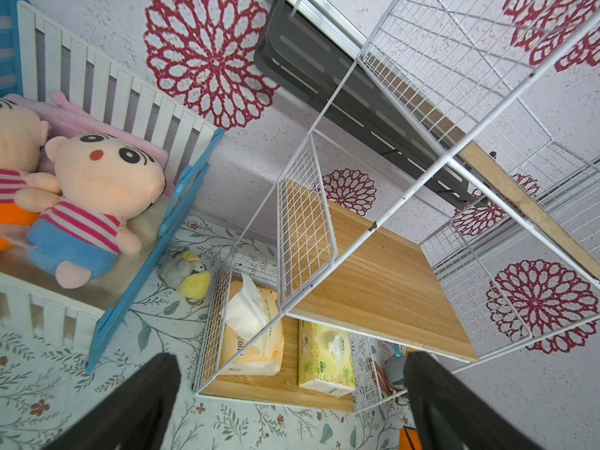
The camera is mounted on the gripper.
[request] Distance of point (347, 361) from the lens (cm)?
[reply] Somewhere near 46.3 cm.
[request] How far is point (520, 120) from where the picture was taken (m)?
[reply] Roughly 0.491 m from the viewpoint.
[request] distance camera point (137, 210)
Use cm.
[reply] About 32.4 cm from the camera.
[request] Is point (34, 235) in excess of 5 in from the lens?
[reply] Yes.
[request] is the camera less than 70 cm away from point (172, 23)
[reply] Yes.
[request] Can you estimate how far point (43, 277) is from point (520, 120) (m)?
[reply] Estimated: 0.785 m.
